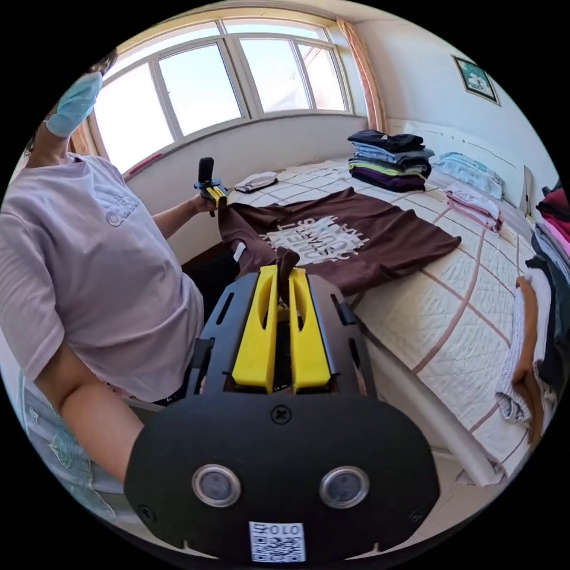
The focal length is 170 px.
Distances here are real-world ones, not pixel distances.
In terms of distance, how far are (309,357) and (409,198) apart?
796mm

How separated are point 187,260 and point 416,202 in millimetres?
1723

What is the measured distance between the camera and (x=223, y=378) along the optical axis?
58 millimetres

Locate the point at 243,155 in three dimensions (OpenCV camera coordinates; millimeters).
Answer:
(-346, -1102, 1069)

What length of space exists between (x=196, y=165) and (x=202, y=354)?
1478 mm

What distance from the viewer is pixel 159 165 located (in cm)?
79.7

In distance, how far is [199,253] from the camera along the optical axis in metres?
1.43

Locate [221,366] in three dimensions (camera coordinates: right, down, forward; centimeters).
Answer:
(-2.7, 3.1, 6.2)

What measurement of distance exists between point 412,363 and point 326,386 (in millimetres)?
278

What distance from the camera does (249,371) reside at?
62mm

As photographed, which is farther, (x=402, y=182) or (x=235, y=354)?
(x=402, y=182)

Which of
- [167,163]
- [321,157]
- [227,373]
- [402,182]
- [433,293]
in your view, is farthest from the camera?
[321,157]

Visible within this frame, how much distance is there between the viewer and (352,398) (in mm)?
48

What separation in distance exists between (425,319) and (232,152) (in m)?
1.55

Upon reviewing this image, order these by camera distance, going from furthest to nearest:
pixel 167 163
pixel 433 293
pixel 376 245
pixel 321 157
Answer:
pixel 321 157
pixel 167 163
pixel 376 245
pixel 433 293

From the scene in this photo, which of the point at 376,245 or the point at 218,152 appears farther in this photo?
the point at 218,152

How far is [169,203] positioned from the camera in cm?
100.3

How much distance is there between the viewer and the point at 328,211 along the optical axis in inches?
19.51

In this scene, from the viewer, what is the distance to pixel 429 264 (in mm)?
286

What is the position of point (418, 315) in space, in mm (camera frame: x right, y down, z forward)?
(237, 43, 240)

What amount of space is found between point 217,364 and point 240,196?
3.480 ft

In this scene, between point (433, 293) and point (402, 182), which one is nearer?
point (433, 293)

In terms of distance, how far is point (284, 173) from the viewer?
108.5cm
